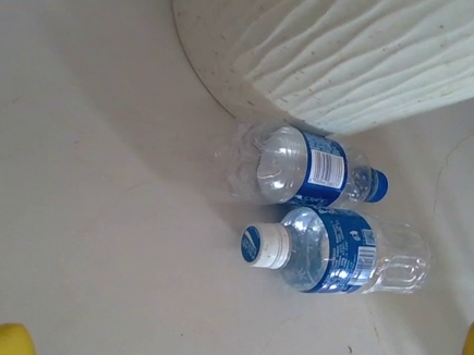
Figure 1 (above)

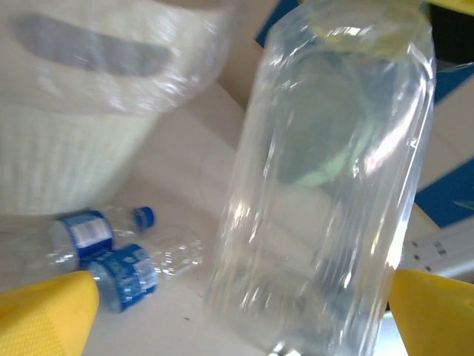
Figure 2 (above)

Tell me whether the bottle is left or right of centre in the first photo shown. Right
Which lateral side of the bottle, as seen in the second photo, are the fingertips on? Right
